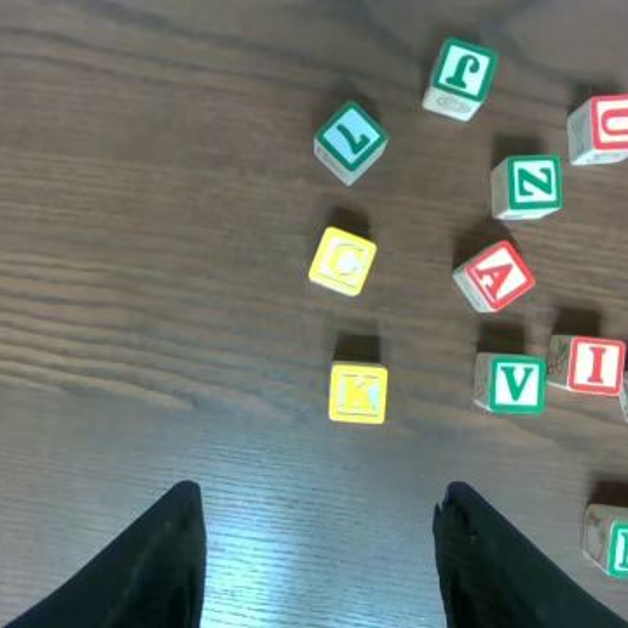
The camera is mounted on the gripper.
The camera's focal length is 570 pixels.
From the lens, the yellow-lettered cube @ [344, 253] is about 31 cm away.
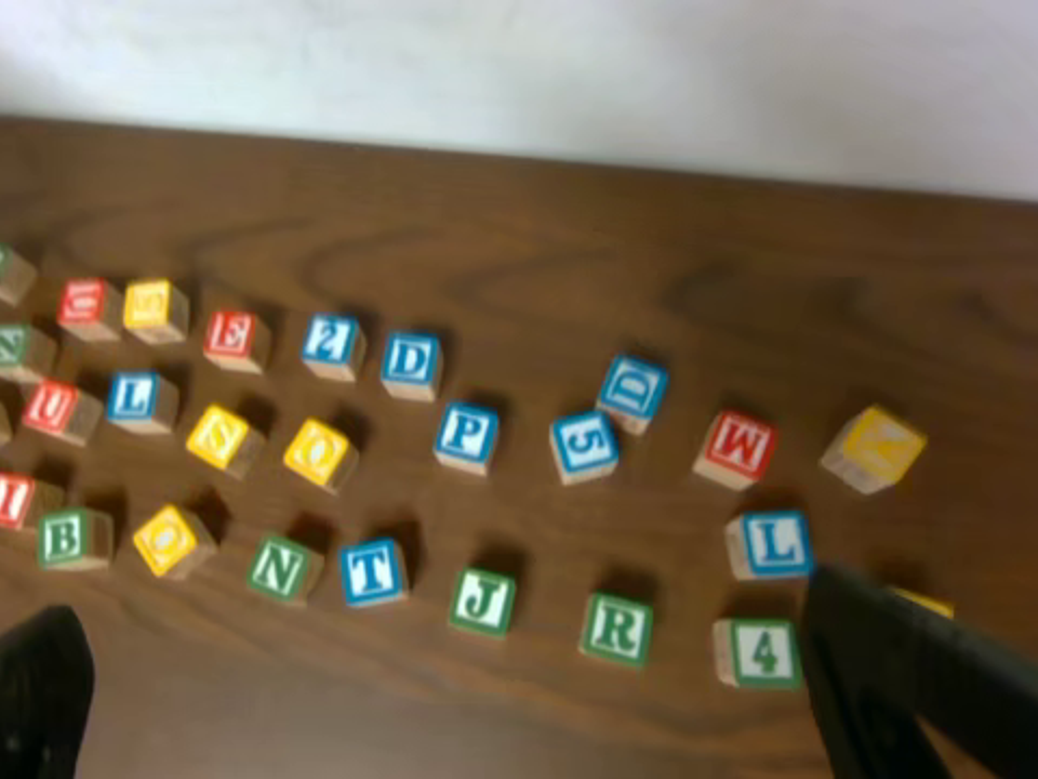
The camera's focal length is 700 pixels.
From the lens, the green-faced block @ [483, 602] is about 36 cm away.
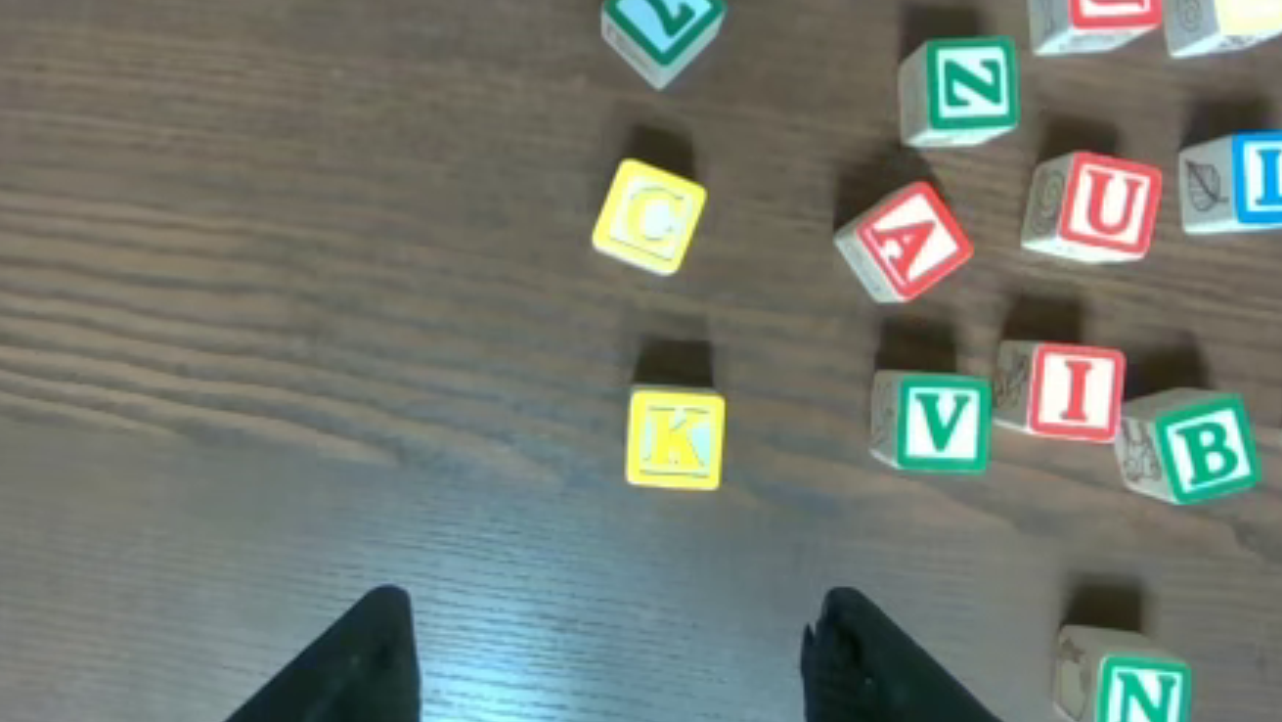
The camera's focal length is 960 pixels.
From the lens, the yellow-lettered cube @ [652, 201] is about 31 cm away.
